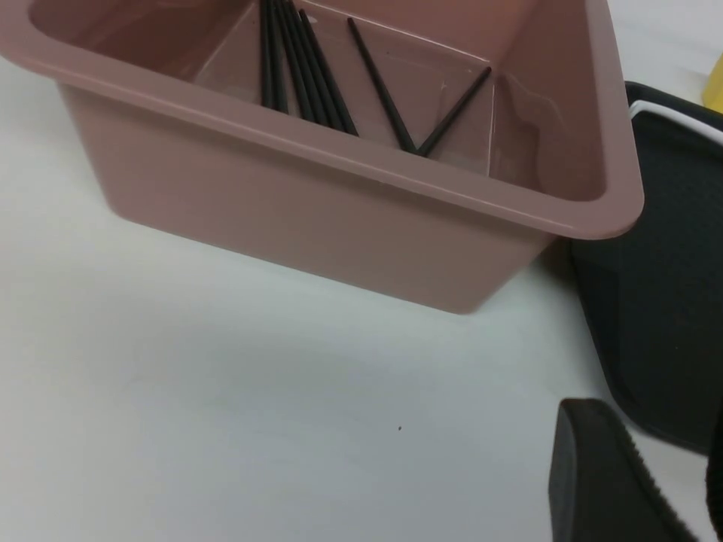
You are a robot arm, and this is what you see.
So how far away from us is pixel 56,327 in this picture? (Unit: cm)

22.5 cm.

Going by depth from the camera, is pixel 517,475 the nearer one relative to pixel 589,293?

Yep.

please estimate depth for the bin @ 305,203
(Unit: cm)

22.8 cm.

